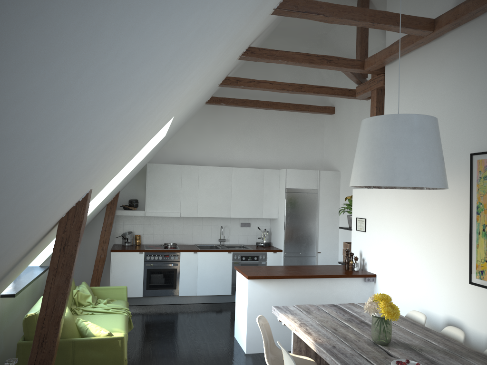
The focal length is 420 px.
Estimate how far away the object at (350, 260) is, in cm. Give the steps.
Endpoints: (349, 249), (349, 270)
True size ≈ 27.7 cm
Size in the image = 270 - 249 = 21 px
Distance = focal length × true size / size in the image = 420 × 27.7 / 21 = 554.0 cm
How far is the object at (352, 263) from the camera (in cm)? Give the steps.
Endpoints: (352, 254), (351, 270)
True size ≈ 21.9 cm
Size in the image = √((352 - 351)² + (270 - 254)²) = 16 px
Distance = focal length × true size / size in the image = 420 × 21.9 / 16 = 574.9 cm
